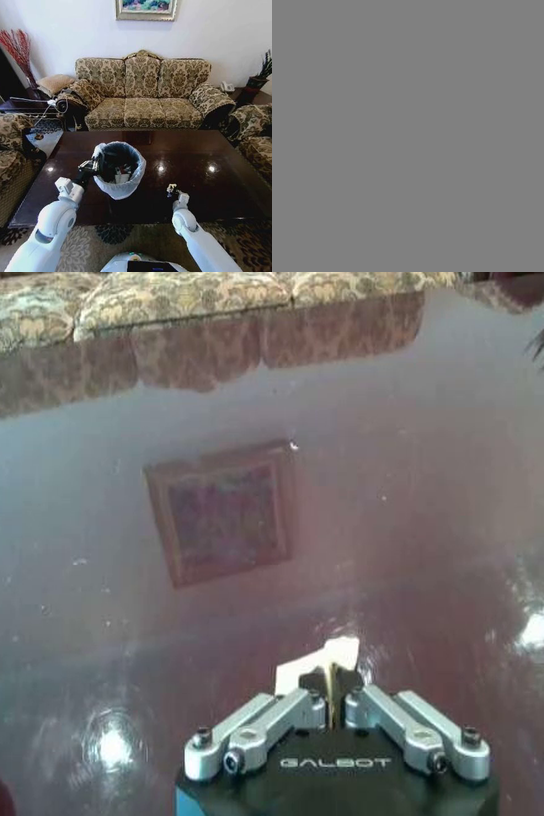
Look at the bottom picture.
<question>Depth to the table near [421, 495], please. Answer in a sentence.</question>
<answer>The camera depth at the table near [421, 495] is 34.9cm.</answer>
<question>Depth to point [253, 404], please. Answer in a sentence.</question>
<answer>The camera depth at point [253, 404] is 51.1cm.</answer>
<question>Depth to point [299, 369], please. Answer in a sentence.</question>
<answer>The camera depth at point [299, 369] is 57.7cm.</answer>
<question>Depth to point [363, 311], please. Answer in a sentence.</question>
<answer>The camera depth at point [363, 311] is 73.0cm.</answer>
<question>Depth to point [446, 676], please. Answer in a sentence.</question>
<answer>The camera depth at point [446, 676] is 22.4cm.</answer>
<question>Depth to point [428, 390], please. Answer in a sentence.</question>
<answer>The camera depth at point [428, 390] is 49.3cm.</answer>
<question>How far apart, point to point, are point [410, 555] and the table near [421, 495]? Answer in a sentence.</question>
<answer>The segment joining point [410, 555] and the table near [421, 495] has a length of 7.1cm.</answer>
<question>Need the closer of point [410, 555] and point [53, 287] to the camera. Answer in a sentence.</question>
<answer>In the comparison between point [410, 555] and point [53, 287], the closer to the camera is point [410, 555].</answer>
